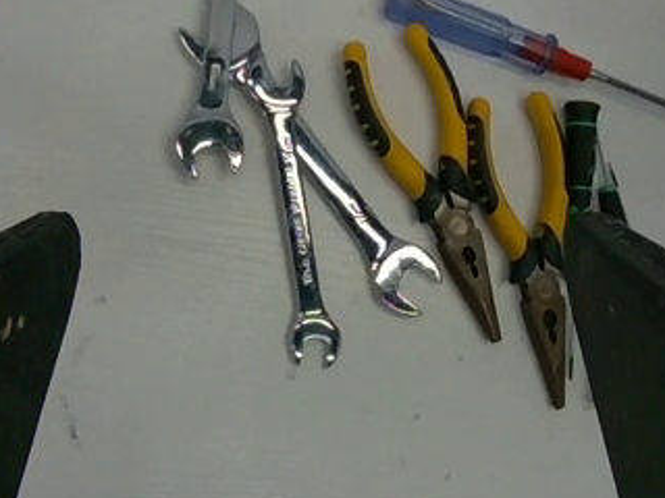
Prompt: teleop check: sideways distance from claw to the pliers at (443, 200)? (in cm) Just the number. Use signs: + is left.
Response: -5

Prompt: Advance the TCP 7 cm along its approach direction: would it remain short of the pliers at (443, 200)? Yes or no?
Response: Yes.

